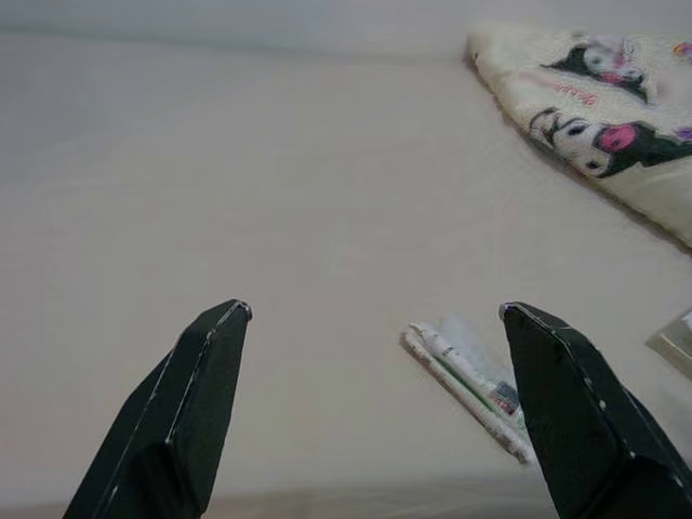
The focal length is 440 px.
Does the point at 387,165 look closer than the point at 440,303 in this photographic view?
No

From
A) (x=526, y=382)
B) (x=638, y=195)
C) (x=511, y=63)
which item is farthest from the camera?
(x=511, y=63)

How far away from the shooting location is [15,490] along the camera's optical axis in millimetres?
307

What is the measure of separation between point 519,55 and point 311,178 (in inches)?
21.98

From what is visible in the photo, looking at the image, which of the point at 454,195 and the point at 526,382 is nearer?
the point at 526,382

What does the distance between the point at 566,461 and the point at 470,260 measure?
0.442 metres

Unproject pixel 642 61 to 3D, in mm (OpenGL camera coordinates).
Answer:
(602, 399, -903)

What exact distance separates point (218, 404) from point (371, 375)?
31.8 cm

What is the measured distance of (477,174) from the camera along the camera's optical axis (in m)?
0.649

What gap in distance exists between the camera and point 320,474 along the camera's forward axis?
0.338 meters

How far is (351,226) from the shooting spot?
0.534 metres

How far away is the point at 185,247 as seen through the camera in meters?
0.485

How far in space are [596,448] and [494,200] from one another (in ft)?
1.855

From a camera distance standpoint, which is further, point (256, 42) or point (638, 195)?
point (256, 42)

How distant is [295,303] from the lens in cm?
44.1

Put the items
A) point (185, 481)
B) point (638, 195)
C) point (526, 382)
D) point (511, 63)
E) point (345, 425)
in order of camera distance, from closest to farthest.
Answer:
point (185, 481)
point (526, 382)
point (345, 425)
point (638, 195)
point (511, 63)

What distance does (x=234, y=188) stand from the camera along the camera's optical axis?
1.864 ft

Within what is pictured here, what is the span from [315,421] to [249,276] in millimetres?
171

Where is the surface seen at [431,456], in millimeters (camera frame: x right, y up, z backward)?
(65, -163, -351)

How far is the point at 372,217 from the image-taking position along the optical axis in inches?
21.67

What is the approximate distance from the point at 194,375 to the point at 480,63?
967 millimetres

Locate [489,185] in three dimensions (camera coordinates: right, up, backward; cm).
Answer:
(19.8, 9.9, -63.0)

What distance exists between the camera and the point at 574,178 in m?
0.658
